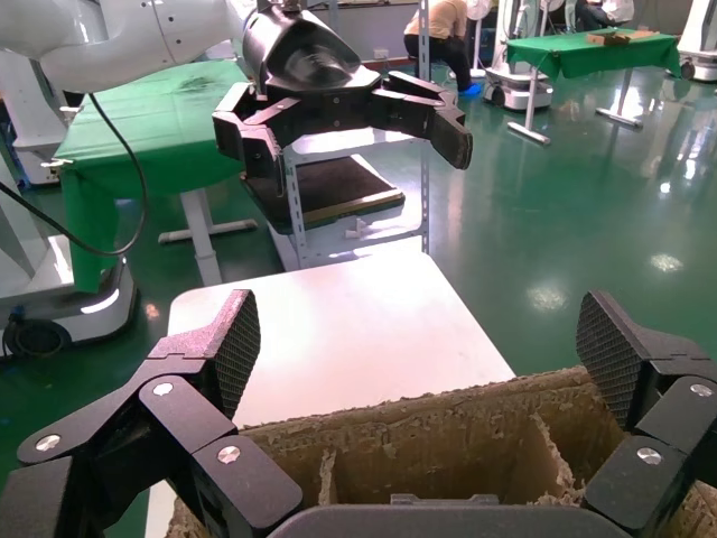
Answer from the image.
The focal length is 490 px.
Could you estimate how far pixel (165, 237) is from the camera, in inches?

around 104.1 in

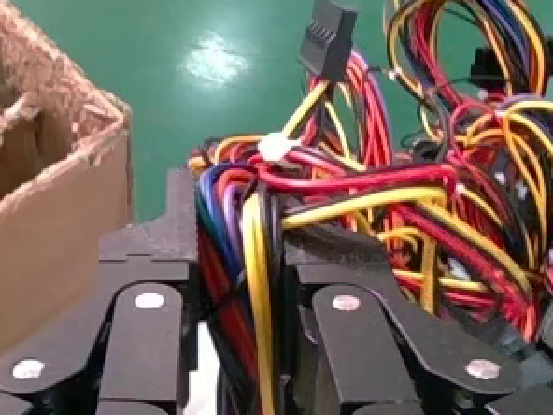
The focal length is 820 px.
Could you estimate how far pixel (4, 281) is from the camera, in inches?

around 18.3 in

